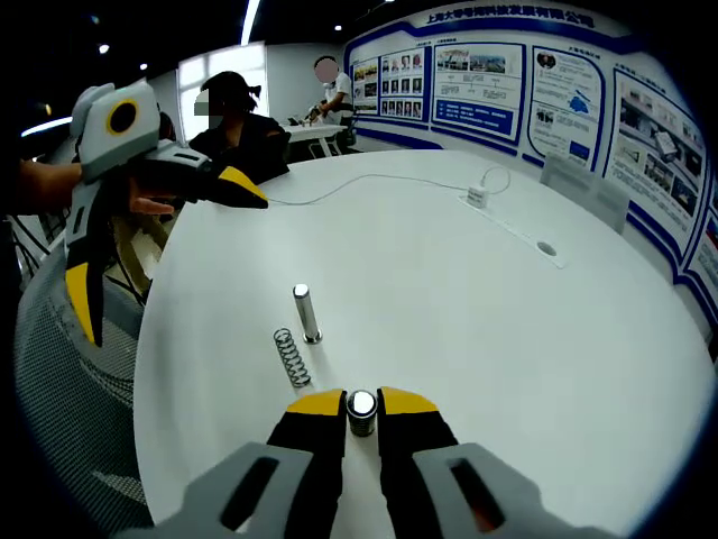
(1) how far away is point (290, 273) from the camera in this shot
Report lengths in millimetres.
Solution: 266 millimetres
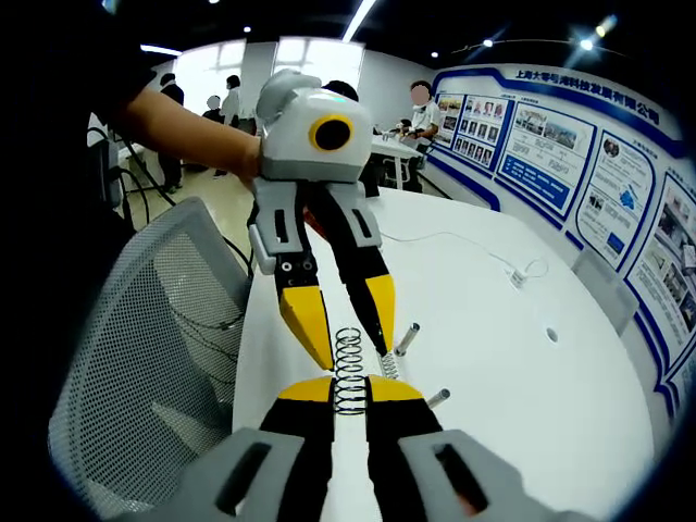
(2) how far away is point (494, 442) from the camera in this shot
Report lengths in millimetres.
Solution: 190 millimetres
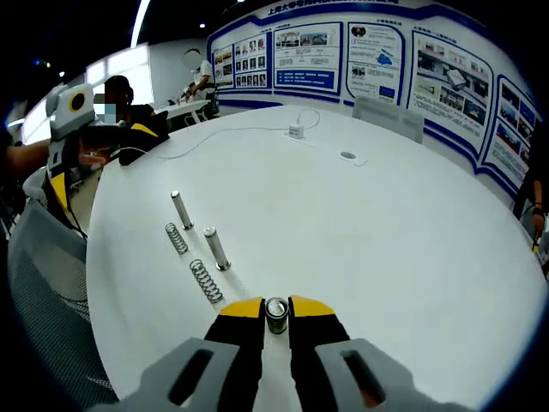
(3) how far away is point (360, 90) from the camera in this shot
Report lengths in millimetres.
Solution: 1567 millimetres
